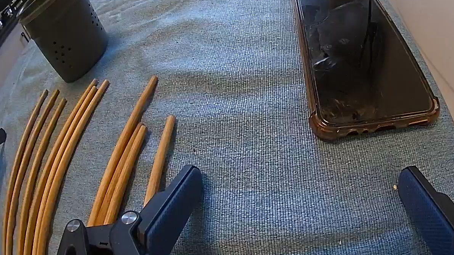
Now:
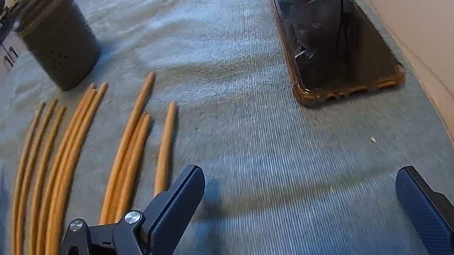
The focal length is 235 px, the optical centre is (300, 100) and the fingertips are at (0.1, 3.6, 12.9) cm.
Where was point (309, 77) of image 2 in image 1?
[331, 105]
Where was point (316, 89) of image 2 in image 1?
[336, 121]
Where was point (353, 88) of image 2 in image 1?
[378, 123]
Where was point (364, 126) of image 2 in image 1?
[387, 170]
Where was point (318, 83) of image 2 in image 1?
[338, 112]
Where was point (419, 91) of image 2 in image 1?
[452, 131]
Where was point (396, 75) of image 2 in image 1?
[429, 112]
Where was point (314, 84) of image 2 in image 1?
[334, 113]
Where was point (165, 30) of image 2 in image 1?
[176, 29]
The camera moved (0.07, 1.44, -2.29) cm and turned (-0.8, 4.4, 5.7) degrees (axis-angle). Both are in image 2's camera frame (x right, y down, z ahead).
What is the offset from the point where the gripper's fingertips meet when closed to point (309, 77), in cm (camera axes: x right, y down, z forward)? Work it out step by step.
Match in image 1: (331, 105)
Lens distortion: small
With the camera's turn undone = (331, 105) rotated by (0.8, -4.4, -5.7) degrees = (313, 100)
Disparity in y = 100 - 77 = 23 px
Pixels from centre = 100 - 100 = 0 px
Depth = (focal length * move down - pixels from centre * move ahead) / disparity = (235 * 1.44 - 0 * (-2.29)) / 23 = (338.4 - 0) / 23 = 338.4 / 23 = 14.7 cm
Right of the camera = (x - centre x) * depth / focal length = (309 - 300) * 14.7 / 235 = 0.6 cm
Down from the camera = (y - centre y) * depth / focal length = (77 - 100) * 14.7 / 235 = -1.4 cm
Offset = (right, down, depth) - fingertips = (0.6, -1.4, 14.7) - (0.1, 3.6, 12.9) = (0.5, -5.0, 1.8) cm
Between the fingers? no
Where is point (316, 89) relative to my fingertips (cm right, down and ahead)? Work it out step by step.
Match in image 1: (336, 121)
Lens distortion: small
With the camera's turn undone = (336, 121) rotated by (0.8, -4.4, -5.7) degrees = (319, 115)
Disparity in y = 115 - 89 = 26 px
Pixels from centre = 115 - 100 = 15 px
Depth = (focal length * move down - pixels from centre * move ahead) / disparity = (235 * 1.44 - 15 * (-2.29)) / 26 = (338.4 - (-34.35)) / 26 = 372.75 / 26 = 14.3 cm
Right of the camera = (x - centre x) * depth / focal length = (316 - 300) * 14.3 / 235 = 1.0 cm
Down from the camera = (y - centre y) * depth / focal length = (89 - 100) * 14.3 / 235 = -0.7 cm
Offset = (right, down, depth) - fingertips = (1.0, -0.7, 14.3) - (0.1, 3.6, 12.9) = (0.9, -4.3, 1.4) cm
Between the fingers? no
